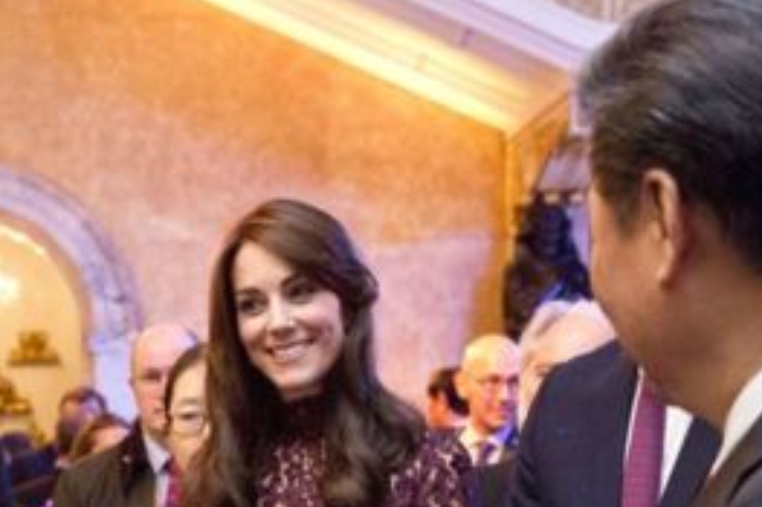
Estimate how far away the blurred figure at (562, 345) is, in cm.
372.5
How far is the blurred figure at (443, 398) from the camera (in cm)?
813.3
